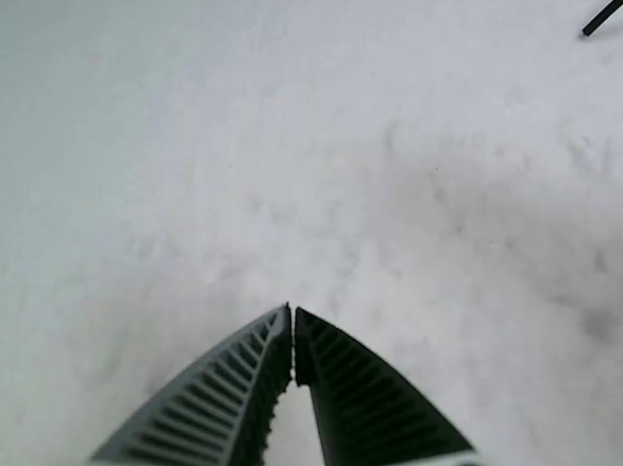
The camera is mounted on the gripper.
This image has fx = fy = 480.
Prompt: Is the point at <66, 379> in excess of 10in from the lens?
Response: No

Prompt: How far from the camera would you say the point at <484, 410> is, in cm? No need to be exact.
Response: Approximately 14cm

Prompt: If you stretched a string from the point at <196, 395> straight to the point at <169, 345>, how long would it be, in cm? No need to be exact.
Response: Approximately 8cm

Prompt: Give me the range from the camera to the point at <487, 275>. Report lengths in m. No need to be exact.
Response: Approximately 0.16m

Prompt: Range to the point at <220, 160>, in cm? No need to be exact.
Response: Approximately 20cm

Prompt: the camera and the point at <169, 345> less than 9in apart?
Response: Yes

